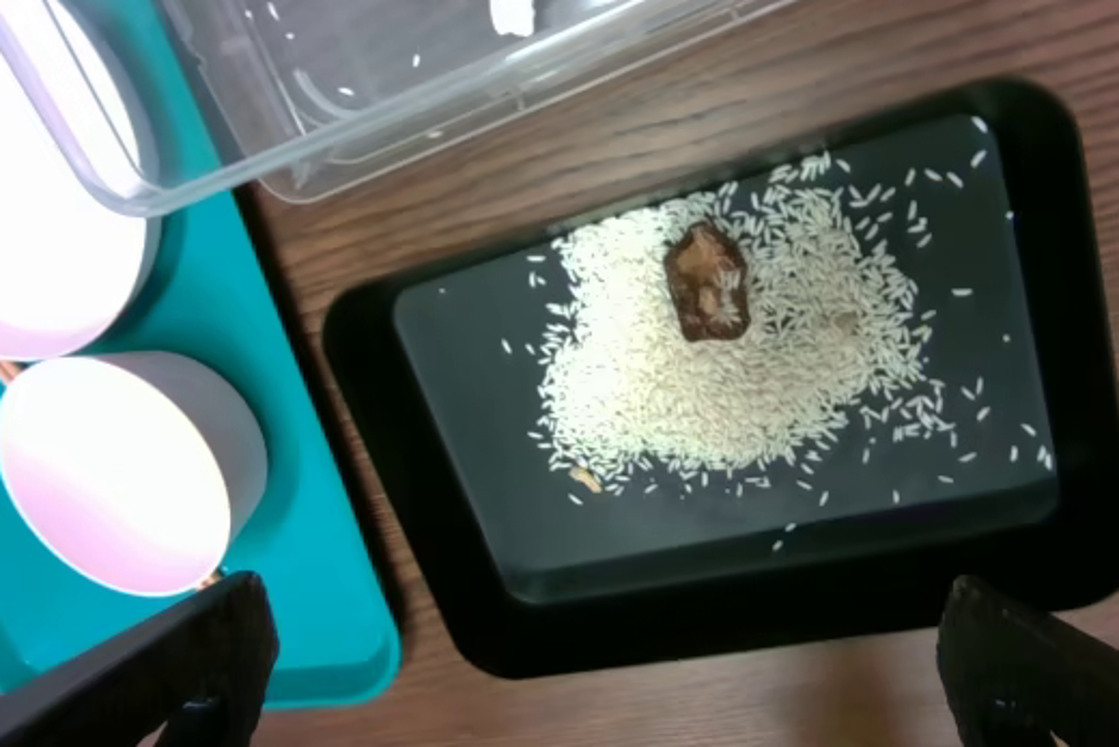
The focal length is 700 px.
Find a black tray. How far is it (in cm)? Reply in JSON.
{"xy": [640, 578], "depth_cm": 32.6}
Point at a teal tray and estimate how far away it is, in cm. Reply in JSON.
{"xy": [29, 614], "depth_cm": 42.6}
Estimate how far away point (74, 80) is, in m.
0.29
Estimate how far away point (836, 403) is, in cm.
27.9
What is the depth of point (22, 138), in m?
0.32
